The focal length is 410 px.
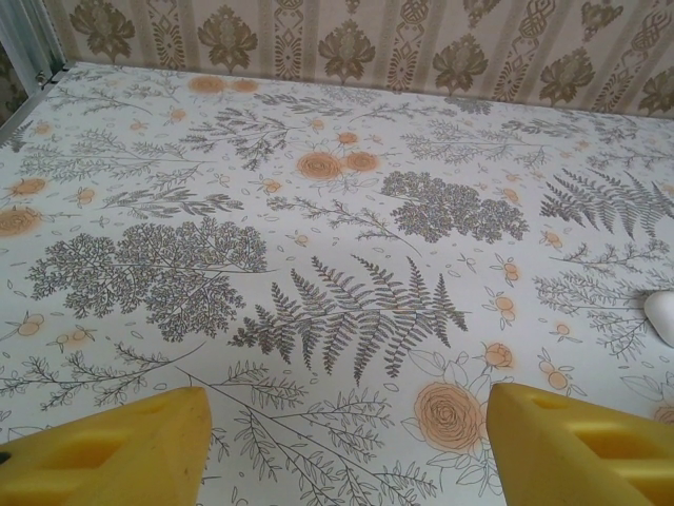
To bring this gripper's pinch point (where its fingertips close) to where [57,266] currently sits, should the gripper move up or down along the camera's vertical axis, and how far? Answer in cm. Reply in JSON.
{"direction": "up", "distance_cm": 2.6}

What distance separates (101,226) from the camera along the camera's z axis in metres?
0.305

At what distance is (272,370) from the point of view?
0.246m

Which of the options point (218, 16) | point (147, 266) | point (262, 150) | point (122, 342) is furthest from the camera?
point (218, 16)

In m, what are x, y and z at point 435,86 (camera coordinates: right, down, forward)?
(0.123, -0.216, 0.530)

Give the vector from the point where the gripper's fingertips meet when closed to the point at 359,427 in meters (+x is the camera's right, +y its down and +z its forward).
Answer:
(0.009, 0.063, 0.136)

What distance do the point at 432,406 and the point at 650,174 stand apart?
38.0 centimetres

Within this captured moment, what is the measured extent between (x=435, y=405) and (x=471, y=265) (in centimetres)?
12.0

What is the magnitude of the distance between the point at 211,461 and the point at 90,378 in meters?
0.086

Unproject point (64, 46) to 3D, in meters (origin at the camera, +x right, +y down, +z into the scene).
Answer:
(-0.331, -0.248, 0.488)

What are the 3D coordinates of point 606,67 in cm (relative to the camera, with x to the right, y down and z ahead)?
(33.6, -23.5, 51.4)

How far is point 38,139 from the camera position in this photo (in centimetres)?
36.2

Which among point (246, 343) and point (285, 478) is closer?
point (285, 478)

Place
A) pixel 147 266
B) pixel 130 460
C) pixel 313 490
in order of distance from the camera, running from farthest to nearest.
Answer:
pixel 147 266, pixel 313 490, pixel 130 460

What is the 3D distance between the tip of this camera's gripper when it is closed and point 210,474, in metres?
0.153

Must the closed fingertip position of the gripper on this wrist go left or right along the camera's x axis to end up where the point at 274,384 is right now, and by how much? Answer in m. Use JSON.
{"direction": "left", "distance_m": 0.041}

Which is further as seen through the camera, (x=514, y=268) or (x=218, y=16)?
(x=218, y=16)

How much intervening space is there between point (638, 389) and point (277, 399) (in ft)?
0.762

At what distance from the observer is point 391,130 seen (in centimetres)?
43.3

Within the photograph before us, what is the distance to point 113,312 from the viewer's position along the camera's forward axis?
25.9 cm

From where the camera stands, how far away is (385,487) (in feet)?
0.693

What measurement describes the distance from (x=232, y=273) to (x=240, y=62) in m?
0.334

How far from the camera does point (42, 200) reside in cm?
31.5

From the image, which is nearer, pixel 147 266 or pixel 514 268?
pixel 147 266

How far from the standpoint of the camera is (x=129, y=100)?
16.44 inches

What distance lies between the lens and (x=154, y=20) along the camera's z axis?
469 mm

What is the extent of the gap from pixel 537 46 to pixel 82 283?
0.541m
